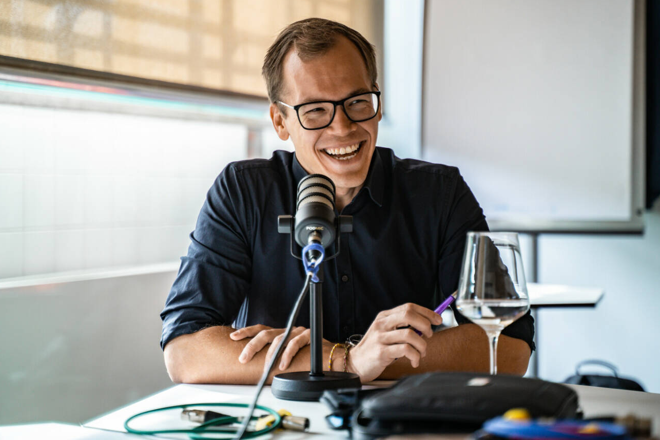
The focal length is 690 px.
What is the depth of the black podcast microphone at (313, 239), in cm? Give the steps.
Opposite edges: (316, 174), (315, 401)
Physical span parallel to the image plane ≈ 39.0 cm
Span in the image = √((316 − 315)² + (401 − 174)²) = 227 px
Distance from the camera = focal length × physical span / span in the image = 690 × 39.0 / 227 = 118.5 cm
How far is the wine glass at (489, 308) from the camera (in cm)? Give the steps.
Opposite edges: (493, 232), (493, 374)
Physical span parallel to the image plane ≈ 21.1 cm
Span in the image = 374 − 232 = 142 px
Distance from the camera = focal length × physical span / span in the image = 690 × 21.1 / 142 = 102.5 cm
